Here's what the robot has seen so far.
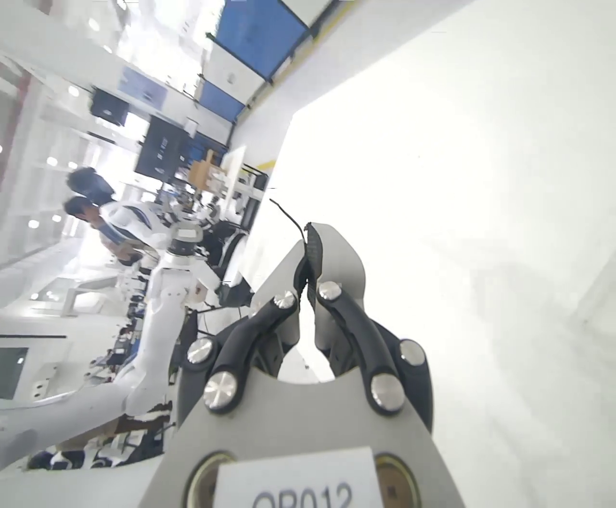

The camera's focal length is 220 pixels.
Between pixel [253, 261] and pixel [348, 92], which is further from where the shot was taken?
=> pixel [253, 261]
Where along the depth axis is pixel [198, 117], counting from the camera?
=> 429.5 cm
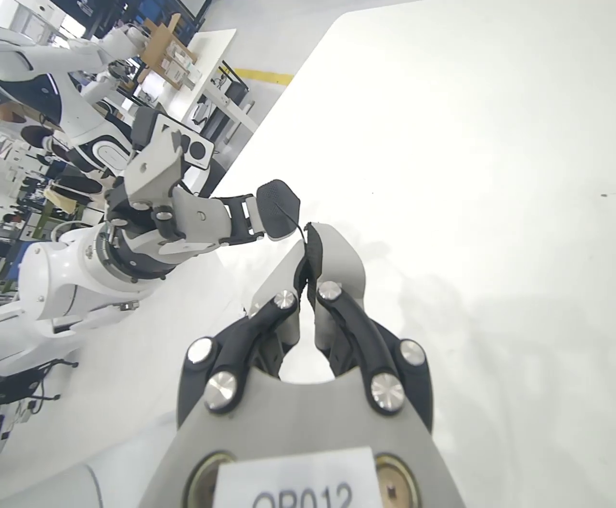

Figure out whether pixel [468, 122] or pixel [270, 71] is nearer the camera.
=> pixel [468, 122]
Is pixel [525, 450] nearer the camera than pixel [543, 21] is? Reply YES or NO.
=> YES
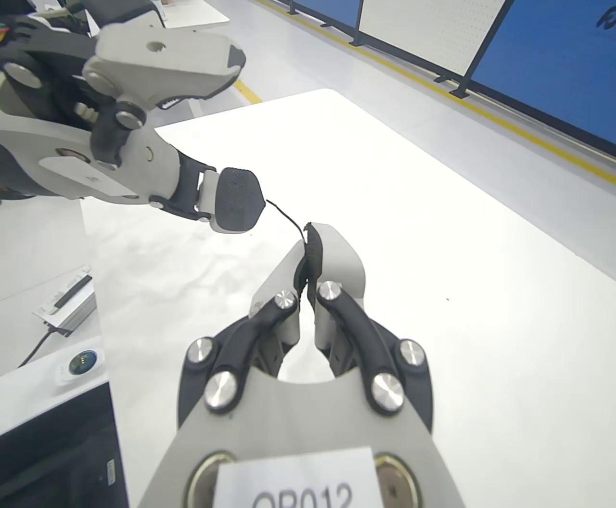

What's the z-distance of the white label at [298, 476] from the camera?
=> 4.3 cm
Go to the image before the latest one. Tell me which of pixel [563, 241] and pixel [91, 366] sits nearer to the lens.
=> pixel [563, 241]
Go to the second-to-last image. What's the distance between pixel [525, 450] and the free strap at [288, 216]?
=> 26.3 cm
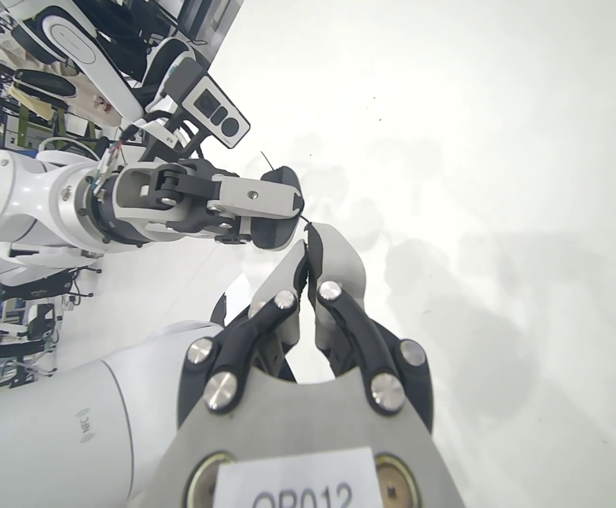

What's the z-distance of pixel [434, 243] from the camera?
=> 19.6 cm
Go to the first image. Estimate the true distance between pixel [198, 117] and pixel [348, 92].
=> 502.8 cm
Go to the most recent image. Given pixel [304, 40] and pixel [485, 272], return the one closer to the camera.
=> pixel [485, 272]
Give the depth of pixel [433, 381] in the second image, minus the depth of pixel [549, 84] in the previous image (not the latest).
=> -105.2 cm
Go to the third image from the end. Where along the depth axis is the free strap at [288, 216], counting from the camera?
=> 20.9 cm
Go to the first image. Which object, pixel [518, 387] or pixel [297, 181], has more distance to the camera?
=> pixel [297, 181]
